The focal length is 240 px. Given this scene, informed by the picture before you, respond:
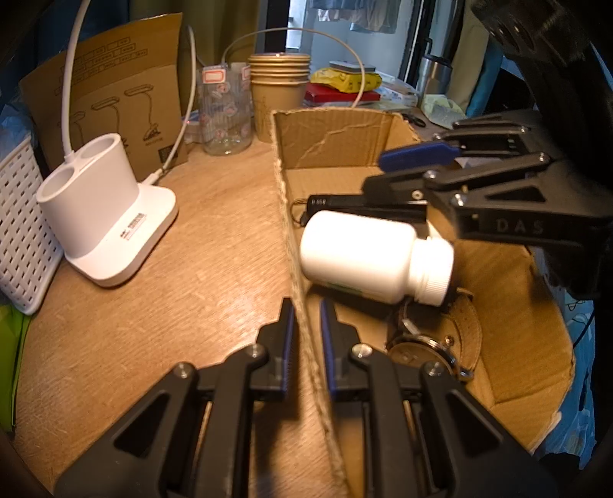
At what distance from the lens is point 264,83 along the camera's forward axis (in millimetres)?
206

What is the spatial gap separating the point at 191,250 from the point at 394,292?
136mm

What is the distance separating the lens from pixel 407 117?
40.7cm

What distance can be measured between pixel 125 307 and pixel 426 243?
7.28 inches

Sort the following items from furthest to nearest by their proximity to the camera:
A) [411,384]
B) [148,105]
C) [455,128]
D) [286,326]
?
1. [148,105]
2. [455,128]
3. [286,326]
4. [411,384]

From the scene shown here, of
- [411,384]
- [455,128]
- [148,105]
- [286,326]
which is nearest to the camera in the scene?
[411,384]

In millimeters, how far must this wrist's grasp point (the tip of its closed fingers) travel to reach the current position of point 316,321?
11

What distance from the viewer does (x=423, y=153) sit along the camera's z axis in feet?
0.420

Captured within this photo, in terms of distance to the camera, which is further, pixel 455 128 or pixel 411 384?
pixel 455 128

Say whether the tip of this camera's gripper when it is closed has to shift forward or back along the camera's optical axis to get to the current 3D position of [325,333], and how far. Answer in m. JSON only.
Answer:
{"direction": "back", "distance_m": 0.039}

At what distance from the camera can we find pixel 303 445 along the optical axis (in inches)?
3.38

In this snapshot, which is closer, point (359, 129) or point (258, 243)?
point (258, 243)

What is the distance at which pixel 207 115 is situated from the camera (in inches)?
8.04

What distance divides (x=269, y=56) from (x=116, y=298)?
0.854 feet

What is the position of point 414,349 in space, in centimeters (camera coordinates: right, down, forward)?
(5.2, 4.8, 9.4)

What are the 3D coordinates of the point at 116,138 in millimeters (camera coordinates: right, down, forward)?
(-154, -90, 132)

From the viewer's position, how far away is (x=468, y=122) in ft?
0.375

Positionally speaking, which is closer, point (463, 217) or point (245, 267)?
point (463, 217)

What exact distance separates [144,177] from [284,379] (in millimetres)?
248

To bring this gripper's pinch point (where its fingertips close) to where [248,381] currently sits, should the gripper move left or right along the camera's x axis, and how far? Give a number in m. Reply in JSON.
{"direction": "left", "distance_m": 0.017}

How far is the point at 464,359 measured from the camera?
0.348 ft

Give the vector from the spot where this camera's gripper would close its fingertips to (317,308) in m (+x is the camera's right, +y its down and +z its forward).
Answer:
(0.009, 0.001, 0.004)

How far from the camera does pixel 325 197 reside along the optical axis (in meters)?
0.170

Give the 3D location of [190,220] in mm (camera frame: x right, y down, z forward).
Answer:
(-92, -22, 176)

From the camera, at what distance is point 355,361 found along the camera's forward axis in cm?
7.3

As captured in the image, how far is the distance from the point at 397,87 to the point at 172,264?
0.591 meters

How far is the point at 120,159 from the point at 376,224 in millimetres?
196
